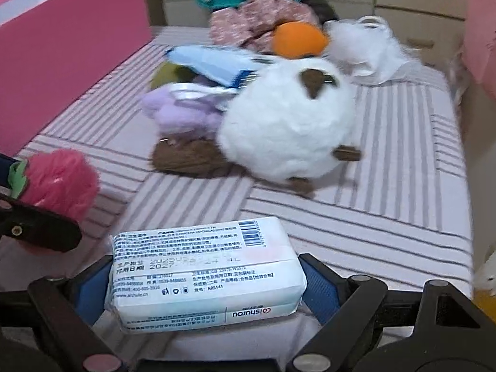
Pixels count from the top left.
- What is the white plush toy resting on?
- A striped cloth.
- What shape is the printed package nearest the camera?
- It is a rectangular block with slightly rounded edges.
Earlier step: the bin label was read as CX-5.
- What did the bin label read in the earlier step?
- The bin label read CX-5.
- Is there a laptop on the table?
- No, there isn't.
